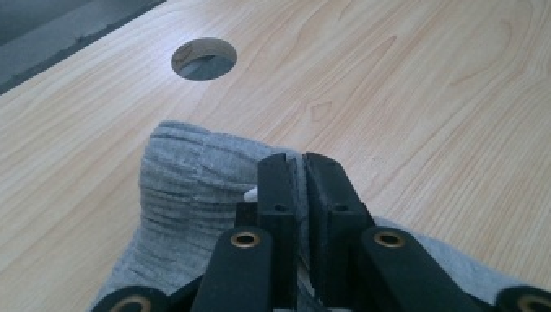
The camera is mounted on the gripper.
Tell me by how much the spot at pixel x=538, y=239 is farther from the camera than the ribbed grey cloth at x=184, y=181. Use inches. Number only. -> 1.7
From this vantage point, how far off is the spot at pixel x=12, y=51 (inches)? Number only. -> 47.0
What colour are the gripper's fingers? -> The gripper's fingers are black.
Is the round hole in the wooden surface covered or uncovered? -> The round hole is uncovered.
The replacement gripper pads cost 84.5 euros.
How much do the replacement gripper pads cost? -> 84.5 euros
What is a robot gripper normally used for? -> Grasping and moving objects
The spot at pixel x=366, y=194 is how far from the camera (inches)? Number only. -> 7.8
